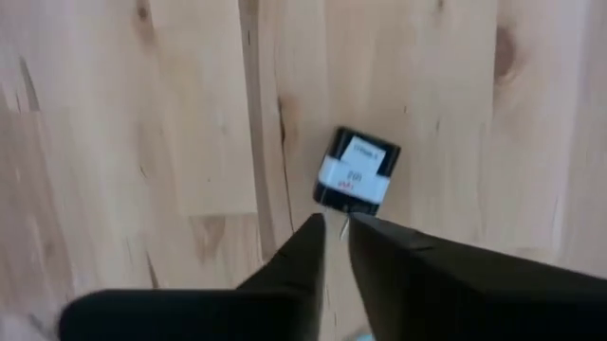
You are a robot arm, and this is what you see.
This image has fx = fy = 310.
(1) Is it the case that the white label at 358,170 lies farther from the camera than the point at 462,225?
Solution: No.
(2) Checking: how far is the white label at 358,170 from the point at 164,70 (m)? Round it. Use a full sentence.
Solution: Going straight from the white label at 358,170 to the point at 164,70 covers 0.11 metres.
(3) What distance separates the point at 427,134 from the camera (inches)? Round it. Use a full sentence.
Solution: Measured from the camera, the point at 427,134 is 7 inches away.
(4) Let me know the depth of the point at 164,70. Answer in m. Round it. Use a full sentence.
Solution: From the viewpoint of this photo, the point at 164,70 is 0.16 metres away.
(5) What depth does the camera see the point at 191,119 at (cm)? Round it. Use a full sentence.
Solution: Relative to the camera, the point at 191,119 sits at a depth of 17 centimetres.
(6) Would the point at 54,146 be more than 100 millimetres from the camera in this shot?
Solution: Yes.
